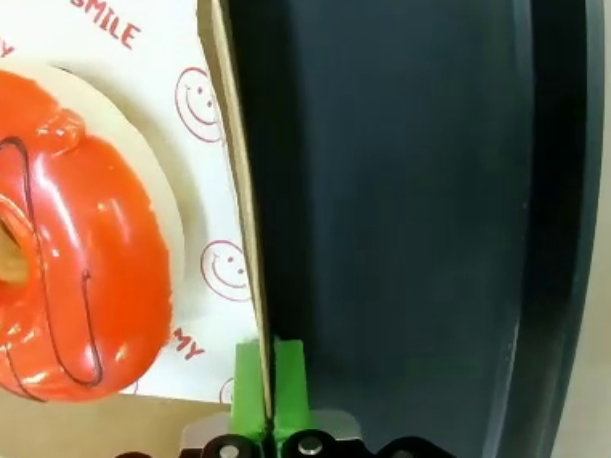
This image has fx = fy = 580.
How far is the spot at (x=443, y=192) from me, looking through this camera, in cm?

14.0 cm, roughly.

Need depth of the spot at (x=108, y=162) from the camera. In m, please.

0.112 m or so.

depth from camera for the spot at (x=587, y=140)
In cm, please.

Close to 12.1 cm.

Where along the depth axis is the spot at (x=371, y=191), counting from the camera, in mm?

143 mm.

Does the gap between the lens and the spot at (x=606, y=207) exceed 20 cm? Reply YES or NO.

NO

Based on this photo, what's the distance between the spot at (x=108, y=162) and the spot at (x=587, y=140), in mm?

105 mm

